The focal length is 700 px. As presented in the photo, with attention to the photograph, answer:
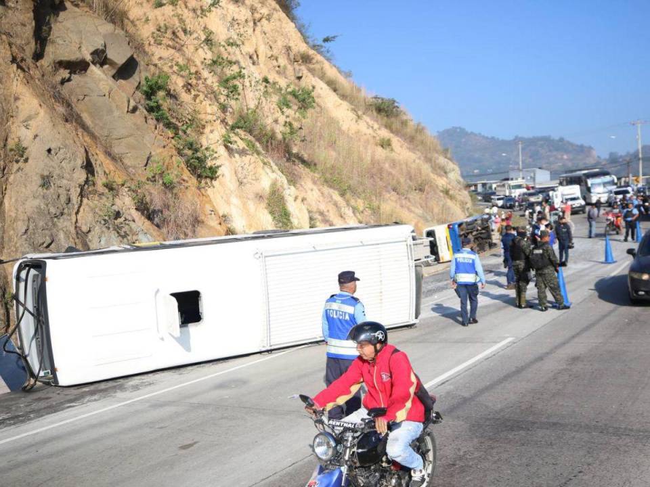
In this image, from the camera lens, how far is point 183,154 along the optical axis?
2334 centimetres

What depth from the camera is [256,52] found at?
3462 cm

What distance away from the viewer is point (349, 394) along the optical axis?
557cm

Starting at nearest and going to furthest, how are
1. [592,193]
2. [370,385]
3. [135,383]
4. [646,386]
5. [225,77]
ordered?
[370,385]
[646,386]
[135,383]
[225,77]
[592,193]

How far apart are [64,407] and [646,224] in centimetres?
3839

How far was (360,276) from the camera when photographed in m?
14.0

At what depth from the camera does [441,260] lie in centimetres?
2881

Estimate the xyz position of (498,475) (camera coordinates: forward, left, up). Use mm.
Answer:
(6203, -1550, -2076)

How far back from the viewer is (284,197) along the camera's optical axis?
26734 millimetres

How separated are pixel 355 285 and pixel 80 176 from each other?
12254 millimetres

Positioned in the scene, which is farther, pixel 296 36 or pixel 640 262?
pixel 296 36

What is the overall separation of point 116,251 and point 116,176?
820 cm

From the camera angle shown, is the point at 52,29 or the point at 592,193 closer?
the point at 52,29

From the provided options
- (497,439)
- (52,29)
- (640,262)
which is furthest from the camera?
(52,29)

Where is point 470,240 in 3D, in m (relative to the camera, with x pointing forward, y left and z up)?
(15.77, -3.29, 0.07)

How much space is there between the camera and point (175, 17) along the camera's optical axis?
28.0m

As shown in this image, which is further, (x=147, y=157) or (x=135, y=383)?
(x=147, y=157)

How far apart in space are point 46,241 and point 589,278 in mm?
15493

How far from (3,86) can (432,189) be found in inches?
1137

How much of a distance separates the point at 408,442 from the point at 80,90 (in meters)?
18.3

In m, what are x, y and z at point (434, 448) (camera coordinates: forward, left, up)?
(5.88, -0.92, -1.73)

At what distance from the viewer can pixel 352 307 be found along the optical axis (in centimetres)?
746

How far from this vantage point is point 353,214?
107 feet
